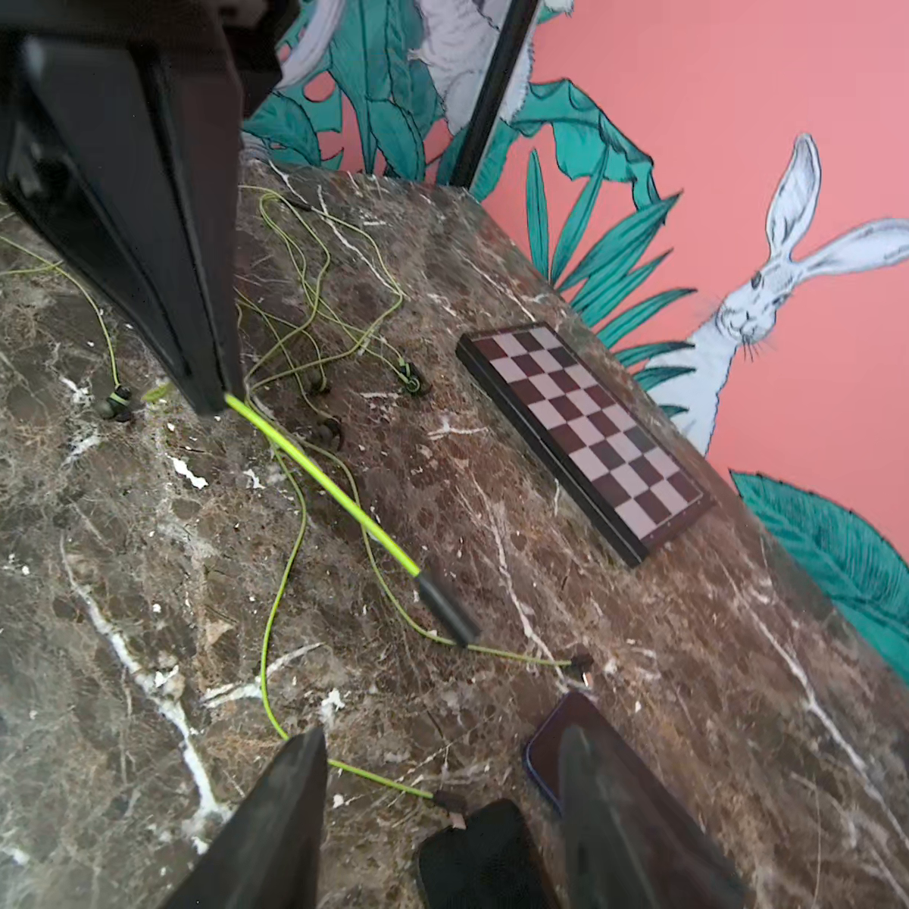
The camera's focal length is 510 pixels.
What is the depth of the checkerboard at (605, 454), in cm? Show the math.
Real span ≈ 27.3 cm
Edges: (500, 329), (674, 536)
Apparent span = sqrt((674 - 500)^2 + (536 - 329)^2) = 270 px
Depth = focal length * real span / apparent span = 510 * 27.3 / 270 = 51.6 cm
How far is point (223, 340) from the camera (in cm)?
14.0
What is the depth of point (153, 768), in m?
0.254
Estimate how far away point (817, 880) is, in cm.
34.8
